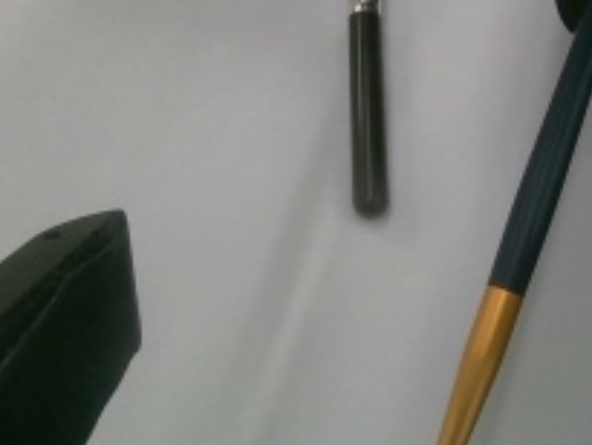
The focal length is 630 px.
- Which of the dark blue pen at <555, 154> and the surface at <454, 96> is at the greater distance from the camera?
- The surface at <454, 96>
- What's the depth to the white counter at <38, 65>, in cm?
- 22.3 cm
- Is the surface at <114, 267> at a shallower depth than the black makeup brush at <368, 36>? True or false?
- True
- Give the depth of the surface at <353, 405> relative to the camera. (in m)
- 0.187 m
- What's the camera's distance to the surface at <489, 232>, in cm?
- 20.3 cm
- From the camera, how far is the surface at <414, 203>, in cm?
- 20.7 cm
